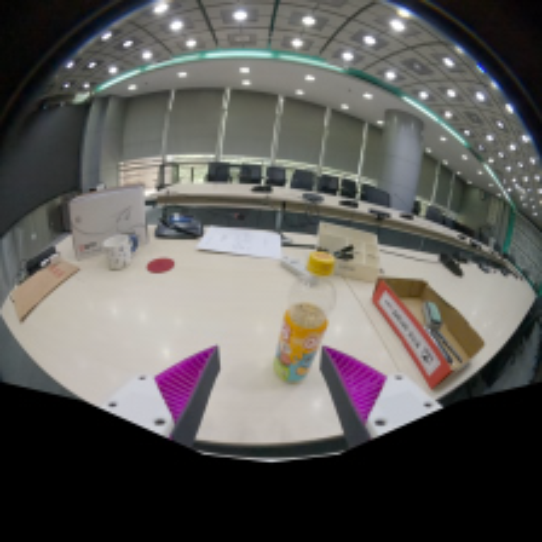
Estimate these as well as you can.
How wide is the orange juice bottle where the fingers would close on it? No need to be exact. 0.05 m
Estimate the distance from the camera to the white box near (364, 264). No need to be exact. 0.62 m
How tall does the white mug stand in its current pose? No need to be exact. 0.08 m
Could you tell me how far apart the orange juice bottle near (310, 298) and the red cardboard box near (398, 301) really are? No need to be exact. 0.34 m
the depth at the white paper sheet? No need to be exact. 0.76 m
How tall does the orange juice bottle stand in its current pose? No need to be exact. 0.21 m
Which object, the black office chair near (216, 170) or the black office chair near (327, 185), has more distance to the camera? the black office chair near (327, 185)
